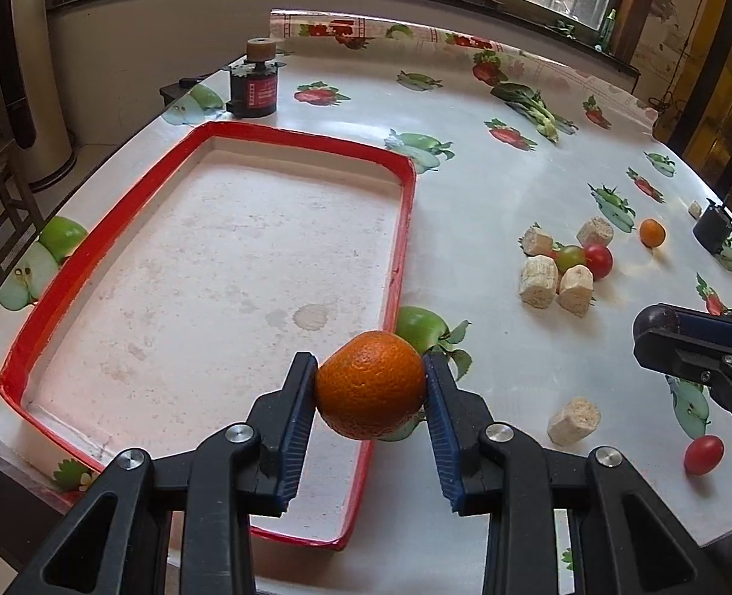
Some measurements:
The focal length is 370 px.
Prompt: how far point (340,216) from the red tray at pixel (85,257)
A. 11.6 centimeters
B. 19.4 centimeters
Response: B

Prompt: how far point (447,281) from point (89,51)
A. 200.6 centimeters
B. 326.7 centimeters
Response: A

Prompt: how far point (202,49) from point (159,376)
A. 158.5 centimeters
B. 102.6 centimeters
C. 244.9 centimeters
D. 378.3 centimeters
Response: A

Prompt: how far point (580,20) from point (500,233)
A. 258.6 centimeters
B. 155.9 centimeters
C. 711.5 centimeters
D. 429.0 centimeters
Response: B

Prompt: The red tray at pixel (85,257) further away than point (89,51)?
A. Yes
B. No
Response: B

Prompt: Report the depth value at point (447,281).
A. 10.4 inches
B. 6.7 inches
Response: A

